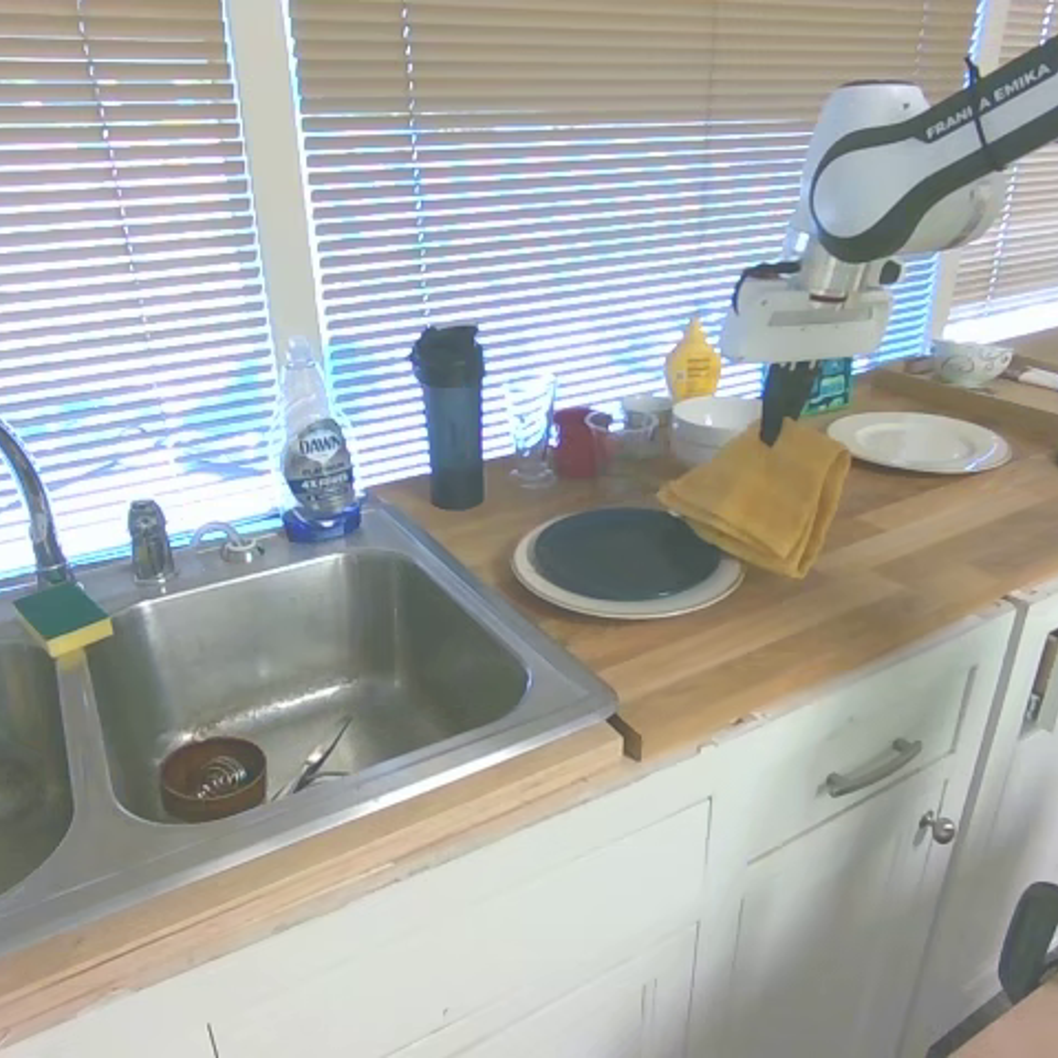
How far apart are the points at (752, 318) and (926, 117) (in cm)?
22.8
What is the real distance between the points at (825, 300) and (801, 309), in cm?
2.3
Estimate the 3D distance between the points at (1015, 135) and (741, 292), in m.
0.264
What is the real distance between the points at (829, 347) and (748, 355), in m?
0.106
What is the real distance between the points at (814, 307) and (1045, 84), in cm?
29.6
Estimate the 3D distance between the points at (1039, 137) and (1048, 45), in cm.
5.7
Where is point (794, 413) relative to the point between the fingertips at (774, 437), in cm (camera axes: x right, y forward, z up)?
1.4, -2.2, 2.4
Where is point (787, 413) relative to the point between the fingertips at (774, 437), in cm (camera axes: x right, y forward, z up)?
0.6, -2.7, 2.3
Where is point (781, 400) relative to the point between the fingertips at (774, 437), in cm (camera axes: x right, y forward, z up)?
-0.6, -4.0, 3.5
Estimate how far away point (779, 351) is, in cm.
86.8
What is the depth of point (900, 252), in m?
0.718
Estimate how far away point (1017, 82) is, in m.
0.592
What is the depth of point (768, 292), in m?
0.824
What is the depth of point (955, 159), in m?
0.630
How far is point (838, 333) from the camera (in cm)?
89.2
